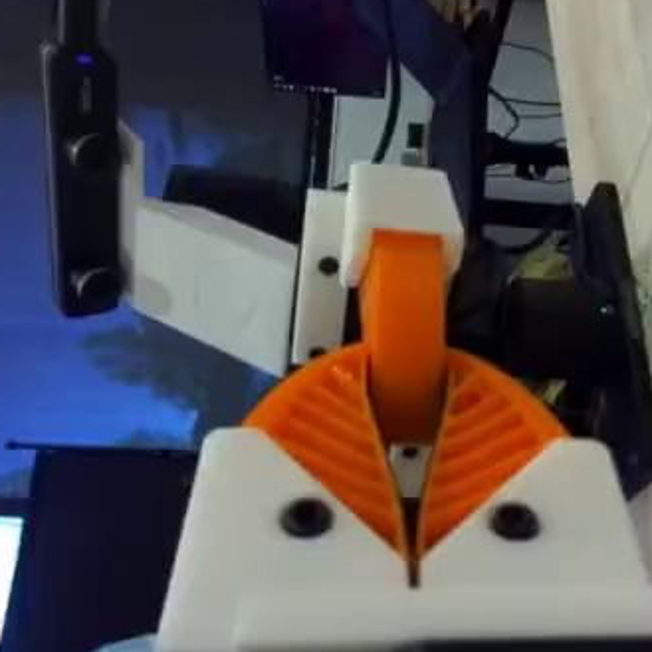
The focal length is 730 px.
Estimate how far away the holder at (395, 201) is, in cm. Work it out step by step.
Physical size ~ 3.3 cm
Edge pixels: (343, 224), (460, 224)
Apparent size = 460 - 343 = 117 px
Distance = focal length * physical size / apparent size = 730 * 3.3 / 117 = 20.6 cm
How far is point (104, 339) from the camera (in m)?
2.527
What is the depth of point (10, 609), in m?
1.766
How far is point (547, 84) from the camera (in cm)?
282.0
